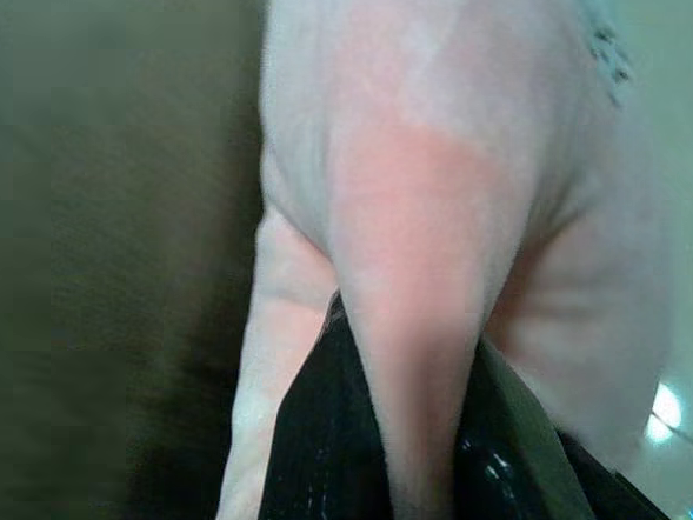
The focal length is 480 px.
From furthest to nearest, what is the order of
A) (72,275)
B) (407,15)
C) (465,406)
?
(72,275) → (407,15) → (465,406)

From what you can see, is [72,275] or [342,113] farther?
[72,275]

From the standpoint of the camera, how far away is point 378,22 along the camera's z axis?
3.27 inches

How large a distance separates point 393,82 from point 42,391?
0.476 feet

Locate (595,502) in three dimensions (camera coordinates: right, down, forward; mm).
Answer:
(31, 30, 60)

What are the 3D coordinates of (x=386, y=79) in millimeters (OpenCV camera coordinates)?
(6, -28, 76)

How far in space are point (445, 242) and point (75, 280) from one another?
5.55 inches

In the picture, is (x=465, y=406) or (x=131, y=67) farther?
(x=131, y=67)

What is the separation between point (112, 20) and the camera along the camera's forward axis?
0.631 ft

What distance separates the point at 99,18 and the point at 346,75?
6.37 inches

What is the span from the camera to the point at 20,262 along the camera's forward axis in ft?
0.524

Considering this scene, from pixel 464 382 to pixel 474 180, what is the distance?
27 millimetres

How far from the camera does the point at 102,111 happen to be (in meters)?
0.176

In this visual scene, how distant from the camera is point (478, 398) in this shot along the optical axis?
59mm

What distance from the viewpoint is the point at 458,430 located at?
5.8 cm

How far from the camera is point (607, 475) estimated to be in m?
0.064

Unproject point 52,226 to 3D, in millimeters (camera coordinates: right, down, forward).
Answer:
(-99, -11, 163)

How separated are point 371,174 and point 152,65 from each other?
0.510 ft

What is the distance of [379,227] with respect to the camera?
0.208ft

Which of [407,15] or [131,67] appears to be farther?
[131,67]

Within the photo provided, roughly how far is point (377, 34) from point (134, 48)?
14.4 cm

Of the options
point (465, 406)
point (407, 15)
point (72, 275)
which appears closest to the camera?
point (465, 406)

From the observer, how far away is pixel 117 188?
6.62 inches
